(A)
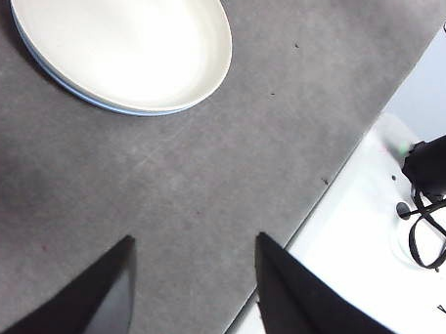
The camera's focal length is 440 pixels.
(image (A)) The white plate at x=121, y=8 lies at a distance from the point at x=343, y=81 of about 0.272 meters.
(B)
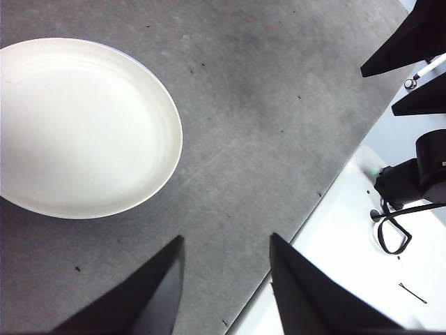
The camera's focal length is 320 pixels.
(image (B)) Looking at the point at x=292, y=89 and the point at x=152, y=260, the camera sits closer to the point at x=152, y=260.
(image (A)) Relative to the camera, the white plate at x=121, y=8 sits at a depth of 0.406 meters.
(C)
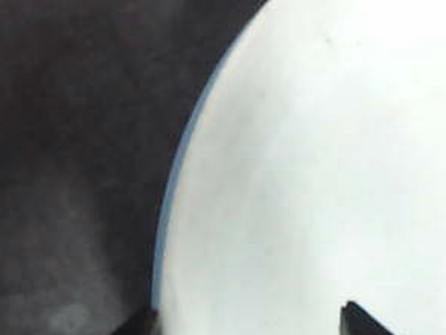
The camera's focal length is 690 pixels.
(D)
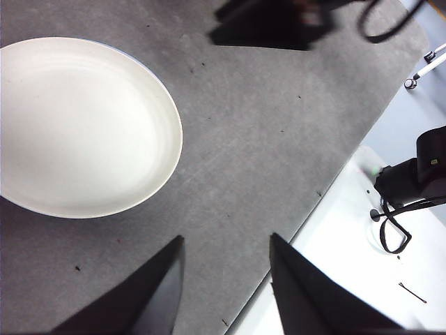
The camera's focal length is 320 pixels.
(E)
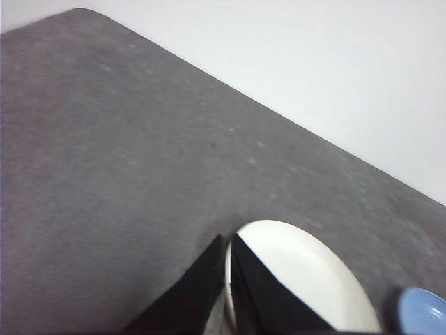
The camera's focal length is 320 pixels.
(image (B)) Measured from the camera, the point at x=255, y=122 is 0.451 meters away.
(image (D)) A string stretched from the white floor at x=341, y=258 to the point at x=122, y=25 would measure 0.420 meters.
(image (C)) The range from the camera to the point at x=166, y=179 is 0.180 meters.
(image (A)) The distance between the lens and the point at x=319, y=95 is 0.503 meters.
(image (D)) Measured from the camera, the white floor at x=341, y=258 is 0.429 meters away.
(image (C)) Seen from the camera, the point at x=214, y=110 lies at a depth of 0.155 meters.
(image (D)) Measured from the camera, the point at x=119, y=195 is 0.316 meters away.
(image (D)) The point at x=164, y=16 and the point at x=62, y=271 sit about 0.345 meters from each other.
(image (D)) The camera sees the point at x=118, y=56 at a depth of 0.351 meters.
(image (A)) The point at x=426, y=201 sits 0.526 meters from the camera.
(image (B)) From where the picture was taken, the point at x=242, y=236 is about 0.381 meters away.
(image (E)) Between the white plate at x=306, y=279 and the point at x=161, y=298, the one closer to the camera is the point at x=161, y=298.
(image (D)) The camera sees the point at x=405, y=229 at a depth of 0.502 meters.
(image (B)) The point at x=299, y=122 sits 0.490 meters from the camera.
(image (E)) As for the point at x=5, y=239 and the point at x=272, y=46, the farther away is the point at x=272, y=46.
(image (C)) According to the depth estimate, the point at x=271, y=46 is 0.165 meters from the camera.
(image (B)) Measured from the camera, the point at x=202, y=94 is 0.426 meters away.
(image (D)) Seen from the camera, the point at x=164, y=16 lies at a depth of 0.440 meters.
